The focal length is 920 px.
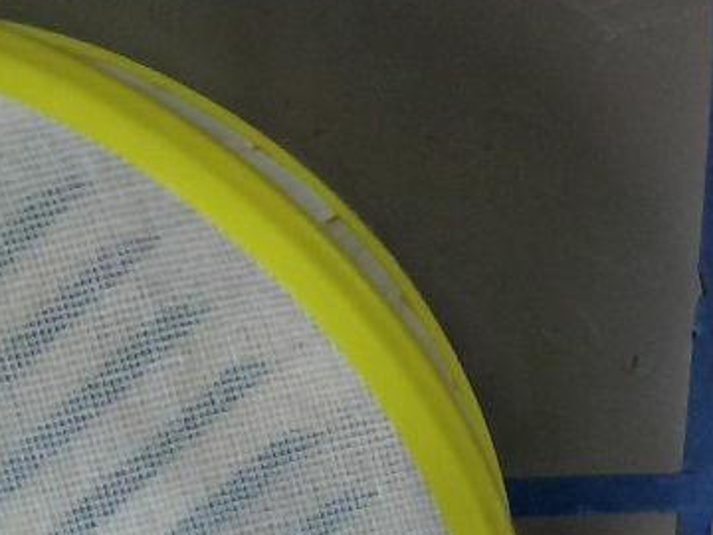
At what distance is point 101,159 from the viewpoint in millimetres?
158

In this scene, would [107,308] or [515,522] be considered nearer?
[107,308]

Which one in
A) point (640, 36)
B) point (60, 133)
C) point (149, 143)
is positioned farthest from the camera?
point (640, 36)

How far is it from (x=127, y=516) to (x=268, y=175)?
0.316ft

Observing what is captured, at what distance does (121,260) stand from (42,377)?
0.110 ft

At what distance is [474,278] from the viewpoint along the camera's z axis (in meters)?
0.194

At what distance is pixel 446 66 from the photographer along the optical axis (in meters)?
0.184

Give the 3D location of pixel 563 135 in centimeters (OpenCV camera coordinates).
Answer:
(4.3, -2.7, 18.7)

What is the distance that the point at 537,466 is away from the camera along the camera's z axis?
20.4 cm

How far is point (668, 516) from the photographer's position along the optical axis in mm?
207

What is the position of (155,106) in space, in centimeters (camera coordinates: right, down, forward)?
(-2.5, -2.0, 12.0)

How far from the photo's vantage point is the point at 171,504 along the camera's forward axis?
184 mm

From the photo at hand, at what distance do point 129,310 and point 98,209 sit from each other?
2.0 centimetres

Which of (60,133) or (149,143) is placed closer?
(149,143)

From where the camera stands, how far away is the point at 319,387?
0.537 ft

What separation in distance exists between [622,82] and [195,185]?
4.11 inches

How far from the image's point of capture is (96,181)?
6.37 inches

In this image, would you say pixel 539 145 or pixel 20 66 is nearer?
pixel 20 66

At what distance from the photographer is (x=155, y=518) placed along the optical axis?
0.608 ft

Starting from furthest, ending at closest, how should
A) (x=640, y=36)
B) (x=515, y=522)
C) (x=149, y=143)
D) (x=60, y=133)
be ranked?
(x=515, y=522)
(x=640, y=36)
(x=60, y=133)
(x=149, y=143)

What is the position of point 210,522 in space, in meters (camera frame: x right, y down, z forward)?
(-0.029, 0.050, 0.181)

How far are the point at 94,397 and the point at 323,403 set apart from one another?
0.161 feet

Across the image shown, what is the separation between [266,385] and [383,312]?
5.5 cm
